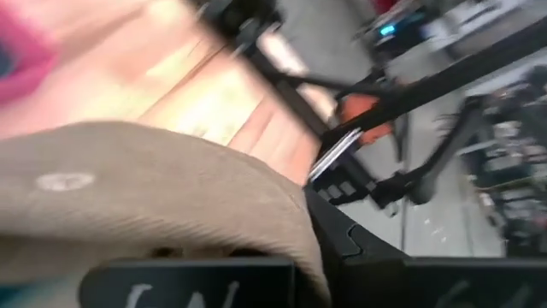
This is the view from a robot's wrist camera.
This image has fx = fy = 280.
Find the depth of pixel (x=314, y=133).
0.73m
Need to know the nearer one: pixel (x=414, y=100) or pixel (x=434, y=221).
pixel (x=414, y=100)
Work out how far pixel (x=498, y=195) is from the camera's viewpoint.
4.21m
From the camera's point of view, is pixel (x=457, y=23) more than 2.6m away? Return a boolean.
true
Does the gap between the lens and pixel (x=419, y=24) exceed 5.6m? Return a boolean.
false
Between pixel (x=434, y=221) and pixel (x=314, y=133), how far is it?
3.25m
How far is pixel (x=209, y=84) from where the picture was taken?
0.55m
